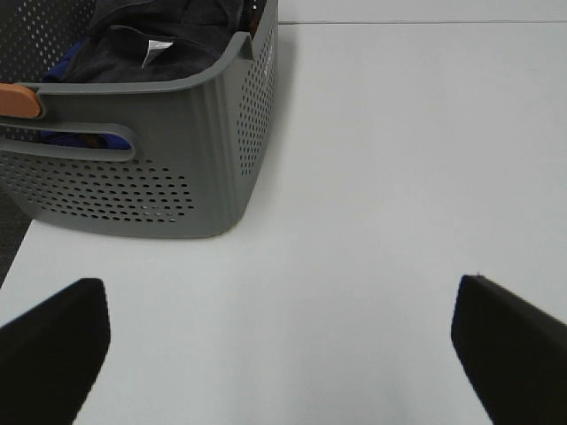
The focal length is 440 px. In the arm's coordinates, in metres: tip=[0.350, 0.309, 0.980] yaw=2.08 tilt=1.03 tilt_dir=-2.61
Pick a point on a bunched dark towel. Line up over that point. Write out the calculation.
Bunched dark towel: pixel (160, 40)
Spot straight below the gripper: below the picture
Error right in the picture ≈ -0.128 m
Error up in the picture ≈ 0.365 m
Picture right, in the arm's axes = (cos(yaw), sin(yaw)) = (cos(2.08), sin(2.08)) = (-0.487, 0.873)
Picture up, in the arm's axes = (-sin(yaw), cos(yaw)) = (-0.873, -0.487)
Move = error right · picture right + error up · picture up = -0.128 · (-0.487, 0.873) + 0.365 · (-0.873, -0.487) = (-0.256, -0.289) m
Target = tip + move = (0.350, 0.309) + (-0.256, -0.289) = (0.094, 0.020) m
Length of the move = √((-0.256)² + (-0.289)²) = 0.386 m
Lined up to begin with (within 0.02 m)? 0.386 ≥ 0.02, so no
